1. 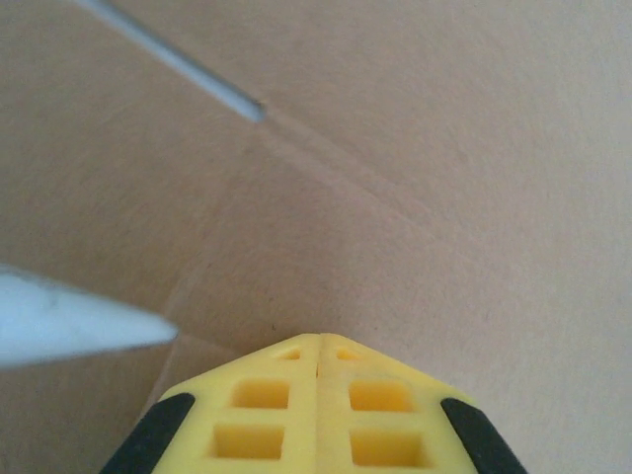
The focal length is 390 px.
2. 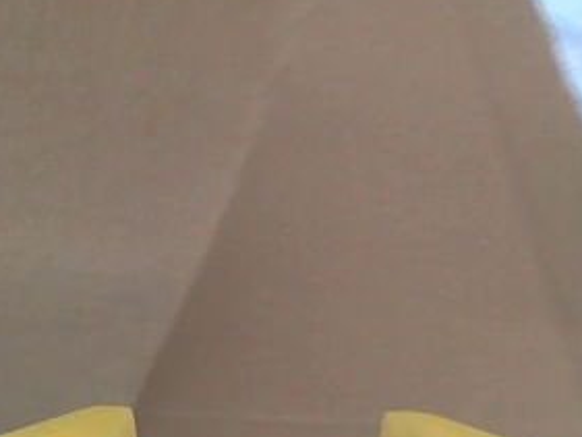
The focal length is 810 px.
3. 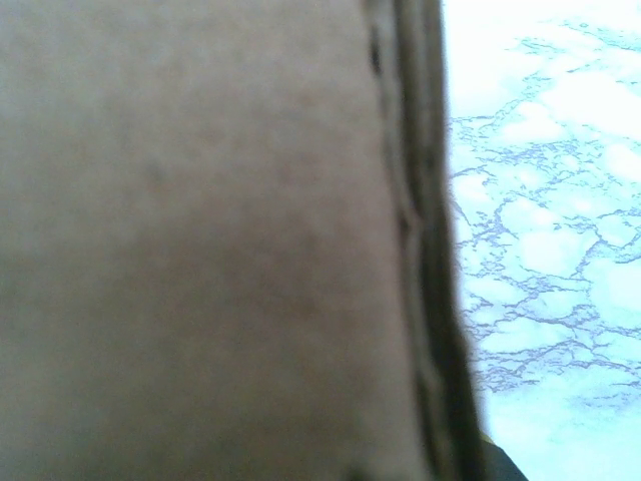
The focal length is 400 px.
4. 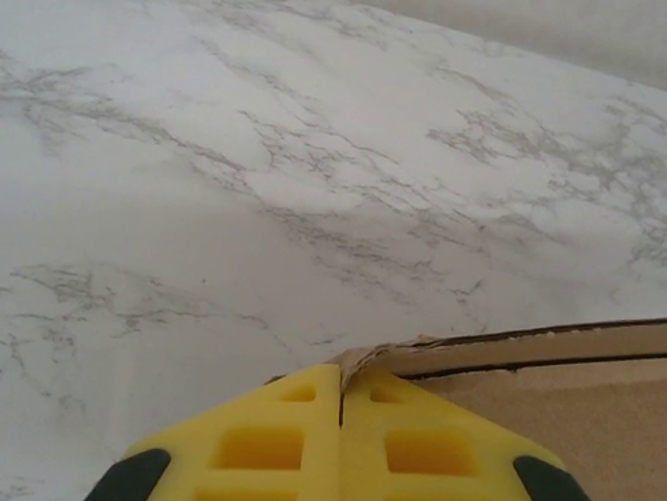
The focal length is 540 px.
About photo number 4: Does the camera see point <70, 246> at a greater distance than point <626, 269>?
no
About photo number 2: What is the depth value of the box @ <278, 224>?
approximately 28.6 cm
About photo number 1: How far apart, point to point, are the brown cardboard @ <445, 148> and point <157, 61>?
approximately 7.3 cm
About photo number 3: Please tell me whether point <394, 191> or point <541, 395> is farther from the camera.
point <394, 191>
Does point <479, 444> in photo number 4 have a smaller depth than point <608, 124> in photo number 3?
yes
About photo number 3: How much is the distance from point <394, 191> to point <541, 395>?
approximately 11.1 cm
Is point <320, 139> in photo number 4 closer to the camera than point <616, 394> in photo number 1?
no
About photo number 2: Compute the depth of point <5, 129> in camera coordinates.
approximately 11.8 cm
